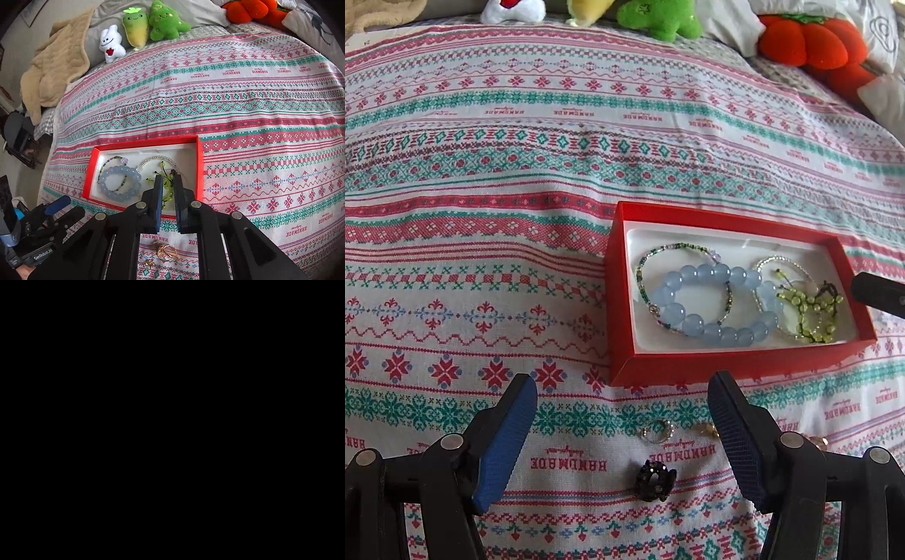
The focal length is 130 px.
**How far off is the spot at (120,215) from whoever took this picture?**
6.7 centimetres

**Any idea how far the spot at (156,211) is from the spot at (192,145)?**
10.4 centimetres

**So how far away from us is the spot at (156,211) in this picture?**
7.3 centimetres

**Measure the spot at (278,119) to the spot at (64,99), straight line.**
77.4 centimetres

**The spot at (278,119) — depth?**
16.0 centimetres

